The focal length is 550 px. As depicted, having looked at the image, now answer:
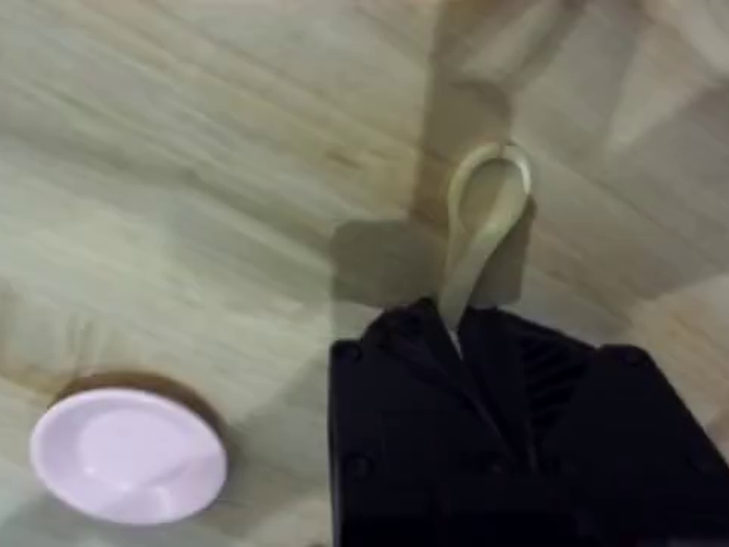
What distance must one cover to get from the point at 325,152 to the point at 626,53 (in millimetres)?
92

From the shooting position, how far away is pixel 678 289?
0.212 m

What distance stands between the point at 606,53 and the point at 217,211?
0.127m

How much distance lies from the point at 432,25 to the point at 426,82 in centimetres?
1.6

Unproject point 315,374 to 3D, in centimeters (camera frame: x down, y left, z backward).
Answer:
(4.0, 2.0, -21.9)

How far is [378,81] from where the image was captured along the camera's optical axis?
0.165m

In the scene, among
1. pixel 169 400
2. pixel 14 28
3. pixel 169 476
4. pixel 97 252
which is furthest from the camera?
pixel 169 476

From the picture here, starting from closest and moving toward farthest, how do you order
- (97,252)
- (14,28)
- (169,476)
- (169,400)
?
(14,28) < (97,252) < (169,400) < (169,476)

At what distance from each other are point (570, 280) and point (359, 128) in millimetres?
96

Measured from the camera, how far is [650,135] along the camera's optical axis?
0.596 ft

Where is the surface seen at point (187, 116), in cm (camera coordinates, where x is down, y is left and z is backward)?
(-4.8, 5.4, -16.5)

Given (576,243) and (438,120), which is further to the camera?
(576,243)

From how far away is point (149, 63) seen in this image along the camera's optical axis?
156mm

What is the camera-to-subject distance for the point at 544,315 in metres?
0.214

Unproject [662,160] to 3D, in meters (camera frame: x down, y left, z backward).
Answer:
(-0.036, -0.096, -0.186)

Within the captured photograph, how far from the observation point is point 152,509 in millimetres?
238

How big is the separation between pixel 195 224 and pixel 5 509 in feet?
0.594

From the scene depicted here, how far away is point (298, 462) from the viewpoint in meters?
0.244

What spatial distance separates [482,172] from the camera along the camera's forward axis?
191 mm

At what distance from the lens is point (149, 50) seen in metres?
0.155

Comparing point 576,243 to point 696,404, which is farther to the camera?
point 696,404

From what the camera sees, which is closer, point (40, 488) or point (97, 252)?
point (97, 252)

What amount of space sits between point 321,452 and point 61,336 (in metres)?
0.117
